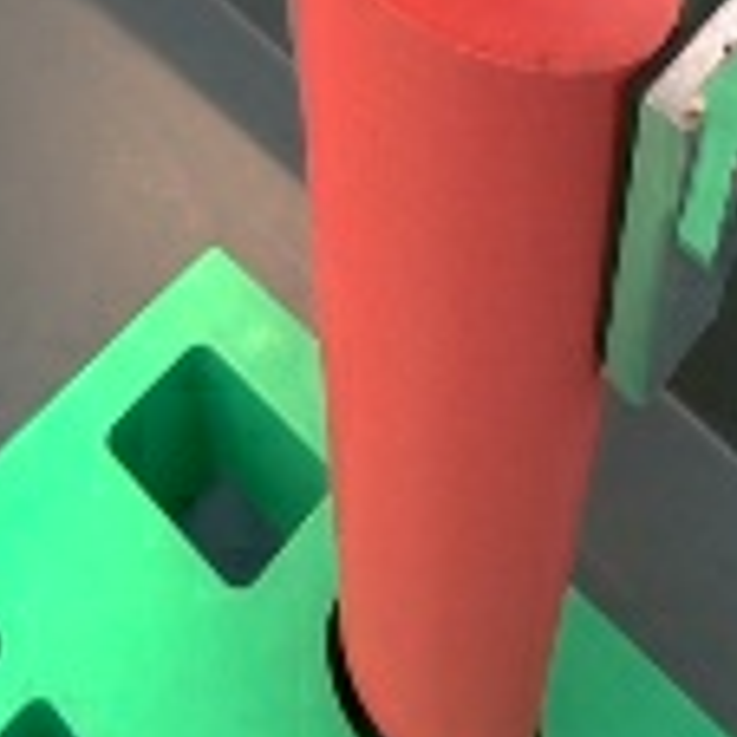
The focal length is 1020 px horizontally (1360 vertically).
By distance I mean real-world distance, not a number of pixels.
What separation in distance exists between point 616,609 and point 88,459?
15.3 centimetres

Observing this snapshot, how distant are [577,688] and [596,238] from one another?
127 mm

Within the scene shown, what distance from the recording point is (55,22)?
421 mm

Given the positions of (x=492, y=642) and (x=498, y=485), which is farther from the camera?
(x=492, y=642)

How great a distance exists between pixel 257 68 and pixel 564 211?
0.991 feet

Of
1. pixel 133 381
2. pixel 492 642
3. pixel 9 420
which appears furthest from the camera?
pixel 9 420

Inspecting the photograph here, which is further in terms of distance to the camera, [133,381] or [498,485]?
[133,381]

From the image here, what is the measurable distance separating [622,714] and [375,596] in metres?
0.082

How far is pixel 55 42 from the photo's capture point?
0.415 metres

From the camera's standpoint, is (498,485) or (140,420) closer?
(498,485)

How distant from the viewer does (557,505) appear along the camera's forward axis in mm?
161

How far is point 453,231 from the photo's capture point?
0.125 m

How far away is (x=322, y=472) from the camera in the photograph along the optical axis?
0.879ft

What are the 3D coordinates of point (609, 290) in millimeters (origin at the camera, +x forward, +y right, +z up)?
(137, 33, 8)

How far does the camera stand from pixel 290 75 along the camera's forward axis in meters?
0.407

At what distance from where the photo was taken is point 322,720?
0.231 meters

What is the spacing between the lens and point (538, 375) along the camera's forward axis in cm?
14.0

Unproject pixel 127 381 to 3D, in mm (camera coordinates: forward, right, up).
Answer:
(276, -64, -3)

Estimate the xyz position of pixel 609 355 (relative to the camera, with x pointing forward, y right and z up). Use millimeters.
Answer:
(136, 33, 1)

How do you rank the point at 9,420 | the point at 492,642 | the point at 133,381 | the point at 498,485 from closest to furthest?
the point at 498,485, the point at 492,642, the point at 133,381, the point at 9,420

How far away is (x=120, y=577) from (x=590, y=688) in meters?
0.114

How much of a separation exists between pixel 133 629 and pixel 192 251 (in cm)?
14.4

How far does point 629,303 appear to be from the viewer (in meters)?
0.128
